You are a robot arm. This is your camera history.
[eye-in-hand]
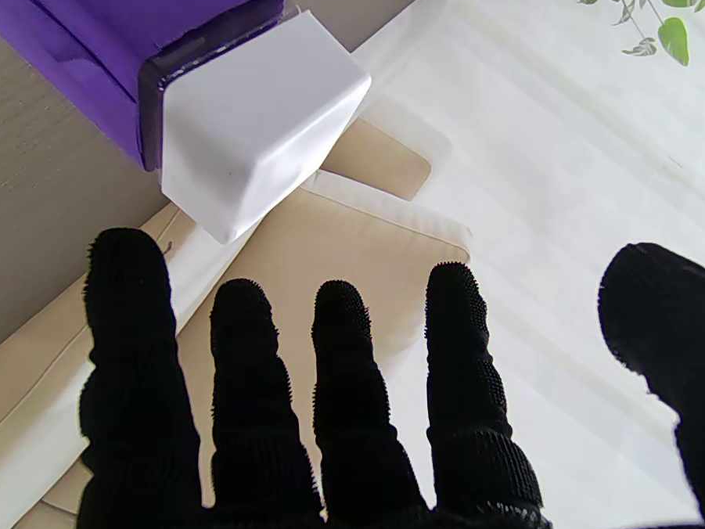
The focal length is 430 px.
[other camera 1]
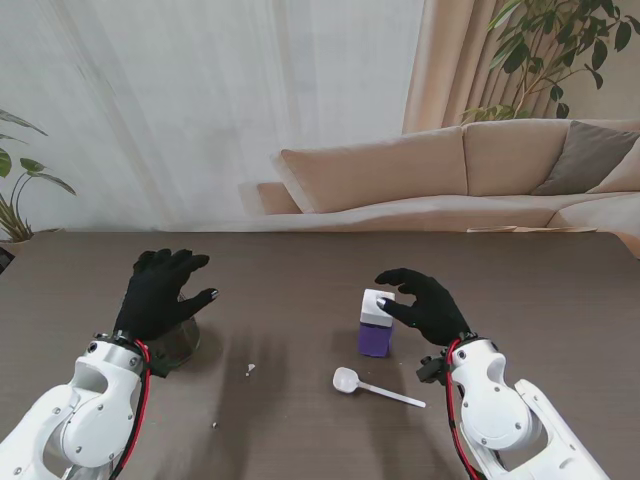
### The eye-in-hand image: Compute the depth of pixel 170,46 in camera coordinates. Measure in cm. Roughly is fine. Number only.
11

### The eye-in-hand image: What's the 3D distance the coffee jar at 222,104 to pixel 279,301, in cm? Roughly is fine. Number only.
35

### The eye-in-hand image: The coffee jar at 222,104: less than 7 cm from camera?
no

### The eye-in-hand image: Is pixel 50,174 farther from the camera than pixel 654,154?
no

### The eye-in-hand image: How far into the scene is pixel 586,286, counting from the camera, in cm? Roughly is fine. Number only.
52

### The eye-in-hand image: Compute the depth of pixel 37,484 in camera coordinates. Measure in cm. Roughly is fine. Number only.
39

